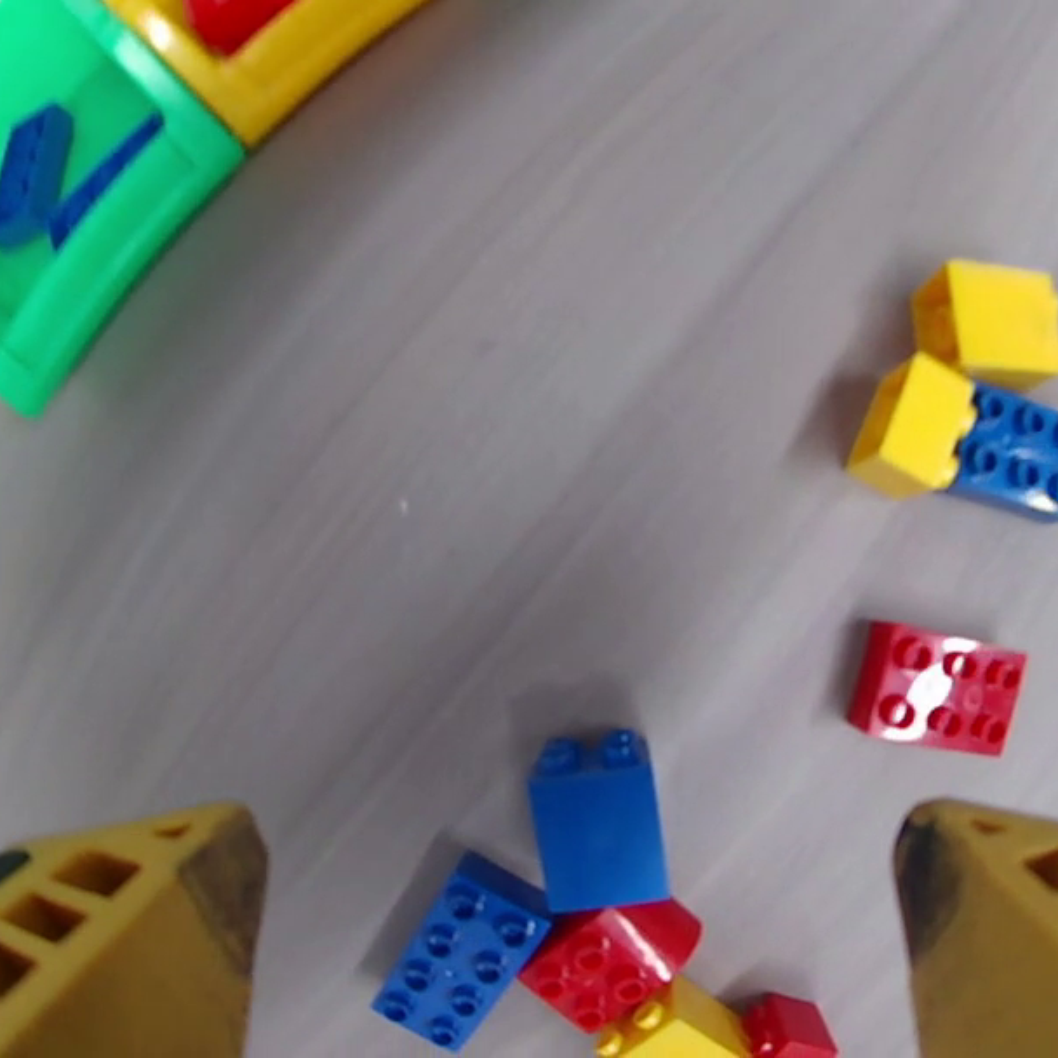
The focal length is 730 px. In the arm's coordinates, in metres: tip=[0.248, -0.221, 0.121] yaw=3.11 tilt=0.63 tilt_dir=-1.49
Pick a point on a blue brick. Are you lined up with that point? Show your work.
Blue brick: pixel (597, 820)
Spot straight below the gripper: (598, 742)
Error right in the picture ≈ 0.001 m
Error up in the picture ≈ -0.018 m
Picture right, in the arm's axes = (cos(yaw), sin(yaw)) = (cos(3.11), sin(3.11)) = (-1.000, 0.032)
Picture up, in the arm's axes = (-sin(yaw), cos(yaw)) = (-0.032, -1.000)
Move = error right × picture right + error up × picture up = 0.001 × (-1.000, 0.032) + (-0.018) × (-0.032, -1.000) = (0.000, 0.018) m
Target = tip + move = (0.248, -0.221) + (0.000, 0.018) = (0.248, -0.203) m
Length of the move = √(0.000² + 0.018²) = 0.018 m
Lined up (within 0.02 m)? 0.018 < 0.02, so yes
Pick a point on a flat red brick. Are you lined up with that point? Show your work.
Flat red brick: pixel (935, 686)
Spot straight below the gripper: (598, 742)
Error right in the picture ≈ 0.095 m
Error up in the picture ≈ 0.012 m
Picture right, in the arm's axes = (cos(yaw), sin(yaw)) = (cos(3.11), sin(3.11)) = (-1.000, 0.032)
Picture up, in the arm's axes = (-sin(yaw), cos(yaw)) = (-0.032, -1.000)
Move = error right × picture right + error up × picture up = 0.095 × (-1.000, 0.032) + 0.012 × (-0.032, -1.000) = (-0.095, -0.009) m
Target = tip + move = (0.248, -0.221) + (-0.095, -0.009) = (0.153, -0.230) m
Length of the move = √((-0.095)² + (-0.009)²) = 0.095 m
Lined up (within 0.02 m)? 0.095 ≥ 0.02, so no
